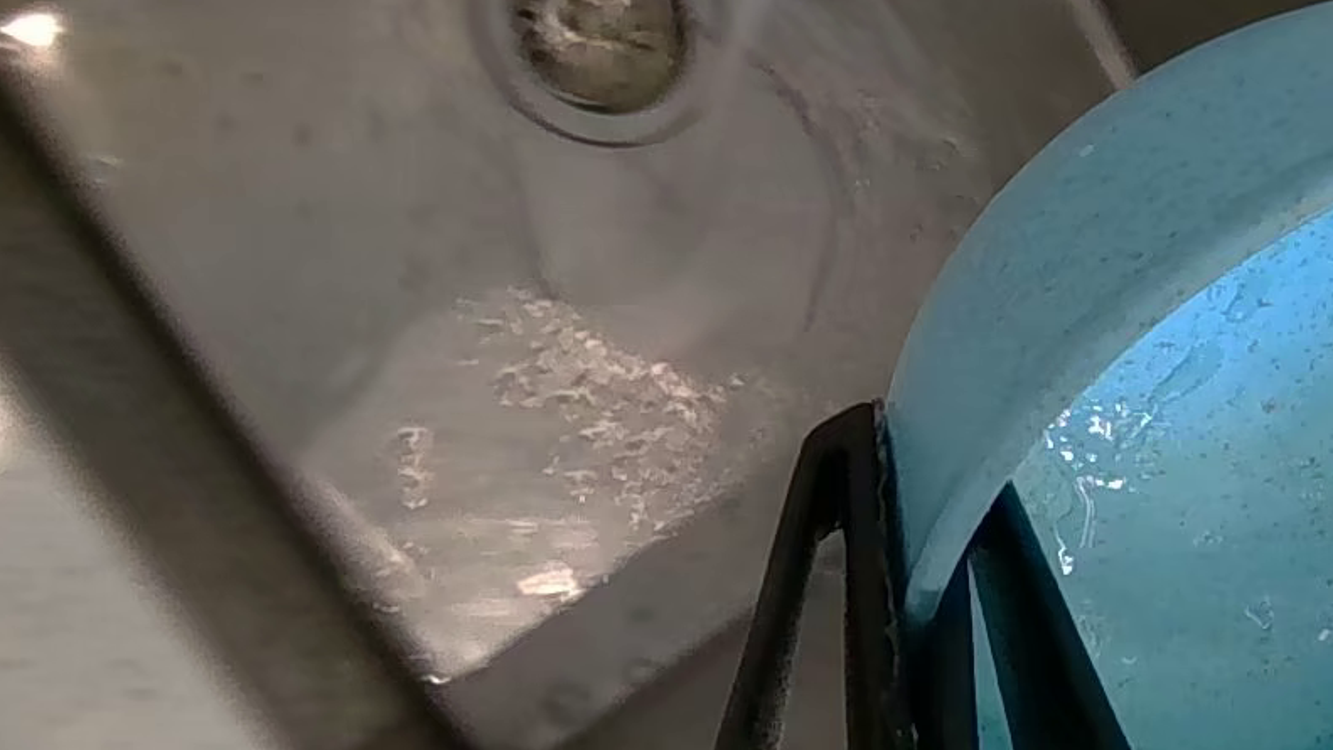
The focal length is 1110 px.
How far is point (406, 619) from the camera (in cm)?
47.4
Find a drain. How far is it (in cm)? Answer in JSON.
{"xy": [592, 5], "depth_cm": 50.9}
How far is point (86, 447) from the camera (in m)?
0.28
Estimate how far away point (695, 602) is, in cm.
52.2
